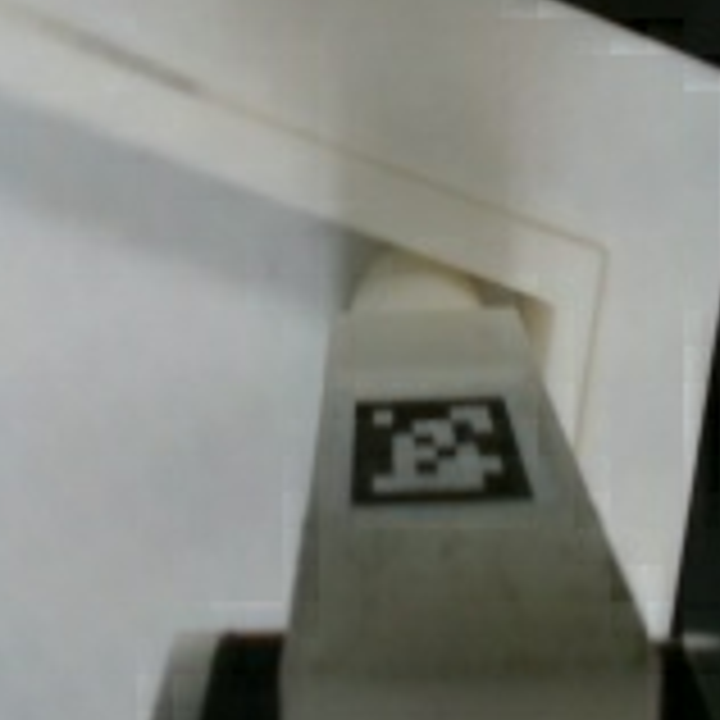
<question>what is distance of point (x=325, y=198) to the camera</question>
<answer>4.7 inches</answer>
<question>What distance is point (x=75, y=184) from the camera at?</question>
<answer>5.8 inches</answer>
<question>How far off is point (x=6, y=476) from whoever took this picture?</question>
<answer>6.1 inches</answer>
